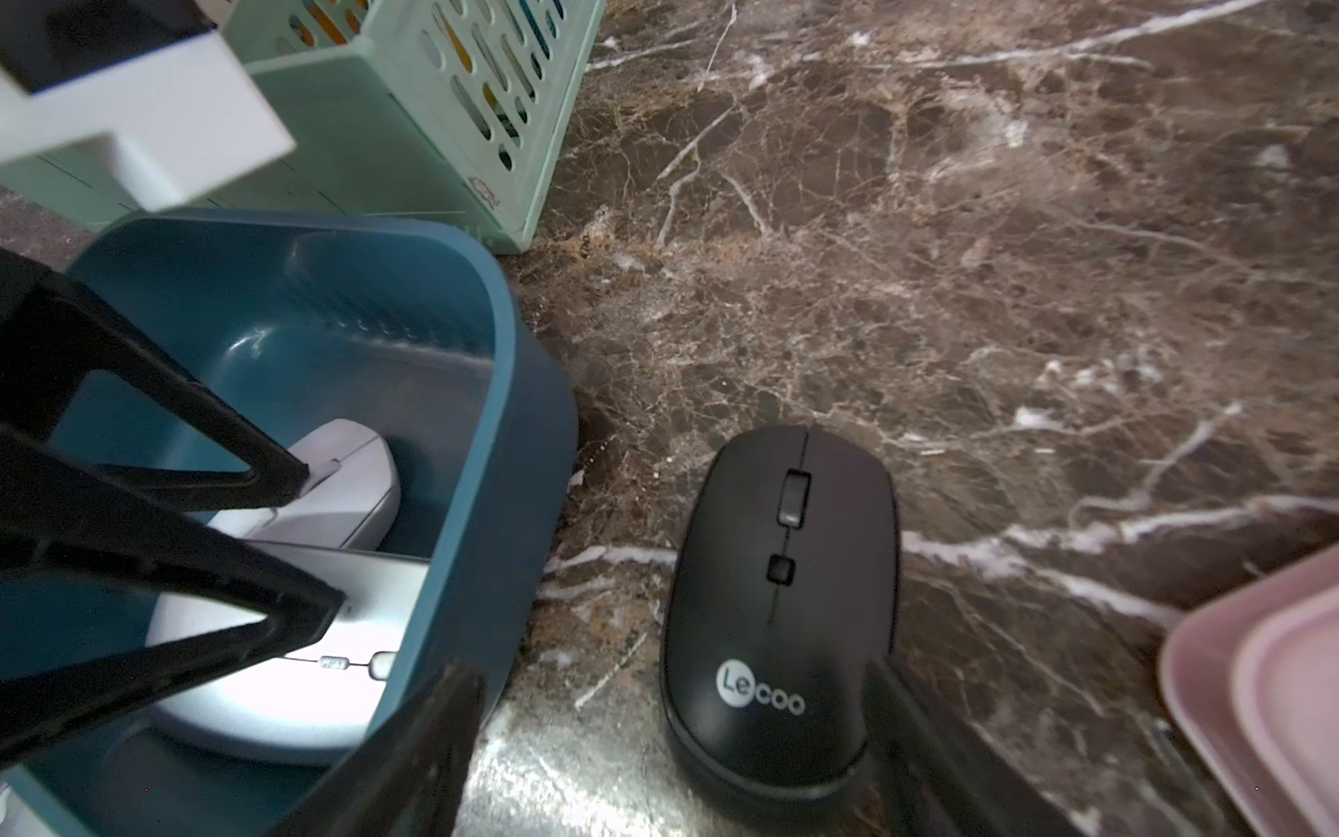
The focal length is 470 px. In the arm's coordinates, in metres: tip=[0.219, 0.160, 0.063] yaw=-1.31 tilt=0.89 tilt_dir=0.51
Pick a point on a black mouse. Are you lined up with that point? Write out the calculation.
Black mouse: pixel (783, 597)
Going straight down, the gripper lands at: (694, 677)
Offset right in the picture ≈ 0.023 m
Offset up in the picture ≈ 0.018 m
Picture right, in the arm's axes = (cos(yaw), sin(yaw)) = (cos(-1.31), sin(-1.31)) = (0.258, -0.966)
Picture up, in the arm's axes = (-sin(yaw), cos(yaw)) = (0.966, 0.258)
Move = offset right × picture right + offset up × picture up = 0.023 × (0.258, -0.966) + 0.018 × (0.966, 0.258) = (0.023, -0.018) m
New position = tip + move = (0.219, 0.160) + (0.023, -0.018) = (0.242, 0.142) m
Distance to move = √(0.023² + (-0.018)²) = 0.029 m
Lined up (within 0.02 m)? 0.029 ≥ 0.02, so no
